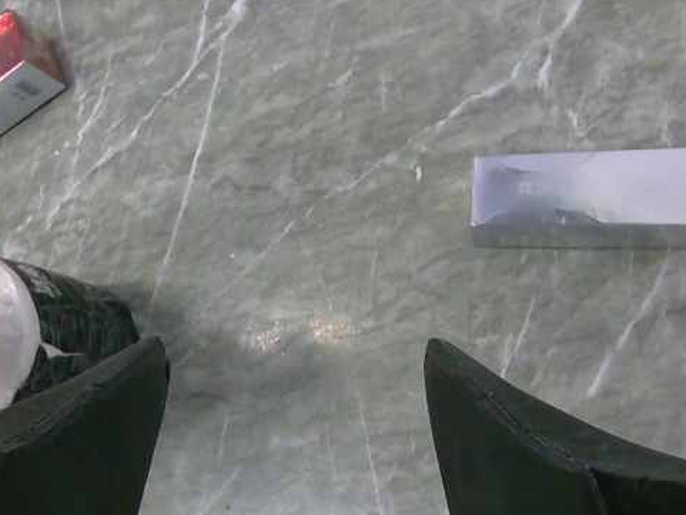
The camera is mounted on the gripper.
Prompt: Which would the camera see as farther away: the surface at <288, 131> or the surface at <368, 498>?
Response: surface at <288, 131>

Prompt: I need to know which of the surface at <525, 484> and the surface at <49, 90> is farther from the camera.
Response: surface at <49, 90>

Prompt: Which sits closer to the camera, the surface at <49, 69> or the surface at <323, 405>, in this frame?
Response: surface at <323, 405>

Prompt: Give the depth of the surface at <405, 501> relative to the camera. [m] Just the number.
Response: 0.307

